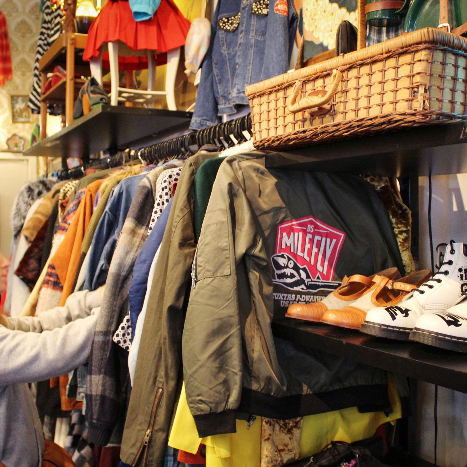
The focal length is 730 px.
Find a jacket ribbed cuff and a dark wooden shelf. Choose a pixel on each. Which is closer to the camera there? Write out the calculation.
Jacket ribbed cuff: pixel (215, 423), depth ≈ 159.8 cm
Dark wooden shelf: pixel (107, 130), depth ≈ 295.5 cm
Comparison: 159.8 < 295.5
Closer: jacket ribbed cuff
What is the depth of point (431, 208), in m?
1.99
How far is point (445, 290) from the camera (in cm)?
155.1
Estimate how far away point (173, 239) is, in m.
1.75
